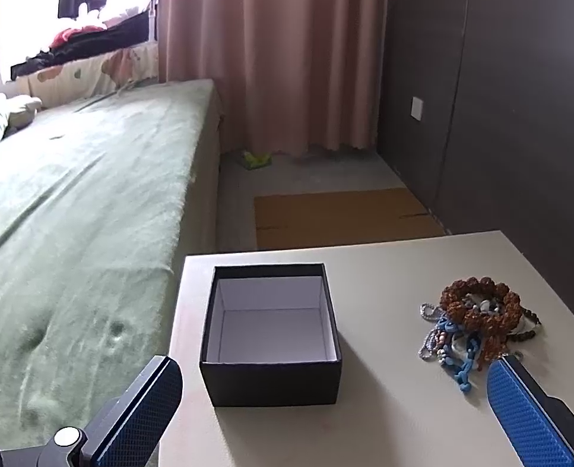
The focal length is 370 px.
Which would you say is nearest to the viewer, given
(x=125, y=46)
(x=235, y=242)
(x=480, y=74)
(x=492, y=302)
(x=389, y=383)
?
(x=389, y=383)

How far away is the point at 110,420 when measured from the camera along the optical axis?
0.237 feet

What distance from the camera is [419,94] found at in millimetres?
1339

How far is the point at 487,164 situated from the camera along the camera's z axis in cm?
96.4

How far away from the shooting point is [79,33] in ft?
5.18

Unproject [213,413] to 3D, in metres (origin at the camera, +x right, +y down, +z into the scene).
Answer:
(-0.063, 0.144, 0.268)

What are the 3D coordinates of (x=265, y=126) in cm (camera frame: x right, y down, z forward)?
(-11.2, -50.9, 169.4)

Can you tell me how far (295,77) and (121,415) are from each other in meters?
1.64

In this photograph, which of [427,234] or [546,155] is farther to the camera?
[427,234]

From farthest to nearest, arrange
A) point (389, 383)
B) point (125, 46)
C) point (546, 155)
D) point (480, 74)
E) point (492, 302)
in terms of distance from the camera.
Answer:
point (125, 46) → point (480, 74) → point (546, 155) → point (492, 302) → point (389, 383)

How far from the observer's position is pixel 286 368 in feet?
0.81

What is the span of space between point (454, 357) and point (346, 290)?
0.457 ft

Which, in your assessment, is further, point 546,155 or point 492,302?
point 546,155

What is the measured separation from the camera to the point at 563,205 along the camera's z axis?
67.1 cm

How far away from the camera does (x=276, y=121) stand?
168.7 centimetres

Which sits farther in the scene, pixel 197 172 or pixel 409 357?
pixel 197 172

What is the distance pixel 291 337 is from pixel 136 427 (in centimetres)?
26.8

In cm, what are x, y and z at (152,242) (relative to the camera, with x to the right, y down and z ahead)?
(-18.8, 1.0, 48.7)

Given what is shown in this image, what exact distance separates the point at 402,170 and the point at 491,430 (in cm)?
150.1

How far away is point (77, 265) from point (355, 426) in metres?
0.40

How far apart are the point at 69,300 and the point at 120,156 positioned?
1.632 feet

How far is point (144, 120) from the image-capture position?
1037 millimetres

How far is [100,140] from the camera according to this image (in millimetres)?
914
